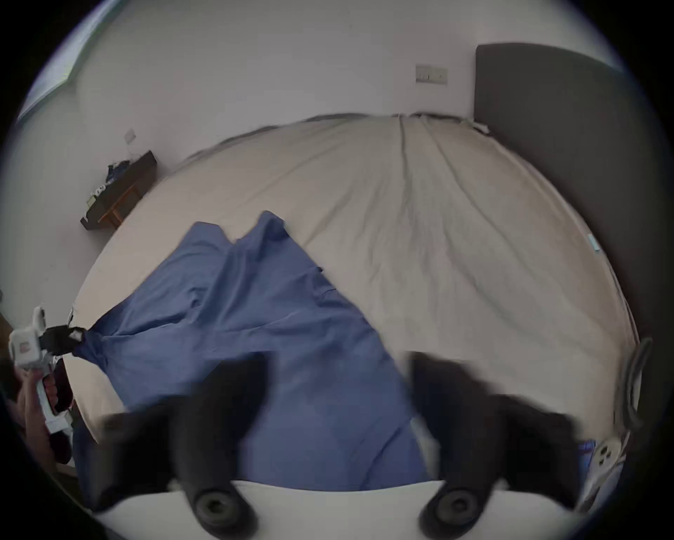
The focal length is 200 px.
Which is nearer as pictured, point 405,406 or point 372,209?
point 405,406

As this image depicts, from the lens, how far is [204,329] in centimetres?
23.0

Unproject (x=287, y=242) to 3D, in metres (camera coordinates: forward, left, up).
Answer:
(0.302, 0.076, 0.044)

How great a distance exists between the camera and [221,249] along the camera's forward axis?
0.323 metres

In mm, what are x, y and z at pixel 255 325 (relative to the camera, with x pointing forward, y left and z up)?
(226, 100, -67)

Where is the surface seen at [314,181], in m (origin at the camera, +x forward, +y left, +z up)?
(0.416, 0.051, 0.197)

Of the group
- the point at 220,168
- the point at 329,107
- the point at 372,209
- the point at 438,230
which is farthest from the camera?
the point at 329,107

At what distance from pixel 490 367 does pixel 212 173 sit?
0.929 meters

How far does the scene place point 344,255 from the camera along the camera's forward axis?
27.4 cm

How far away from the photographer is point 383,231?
29.3cm

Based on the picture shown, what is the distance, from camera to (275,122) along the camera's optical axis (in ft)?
3.026

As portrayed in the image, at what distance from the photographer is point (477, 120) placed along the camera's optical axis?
2.206ft

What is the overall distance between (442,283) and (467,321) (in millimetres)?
56

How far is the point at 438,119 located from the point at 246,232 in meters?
1.049

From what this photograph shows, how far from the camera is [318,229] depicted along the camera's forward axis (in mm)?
314

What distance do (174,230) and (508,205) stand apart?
79.8 cm

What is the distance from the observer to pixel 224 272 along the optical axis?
277 millimetres

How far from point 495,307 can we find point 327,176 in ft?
1.339

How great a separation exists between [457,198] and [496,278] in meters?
0.185

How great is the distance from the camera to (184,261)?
1.064 ft

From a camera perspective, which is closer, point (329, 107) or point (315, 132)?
point (315, 132)

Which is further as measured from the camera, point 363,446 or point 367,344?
point 367,344

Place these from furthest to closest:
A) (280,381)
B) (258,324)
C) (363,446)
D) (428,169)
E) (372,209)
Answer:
(428,169) > (372,209) > (258,324) > (280,381) > (363,446)
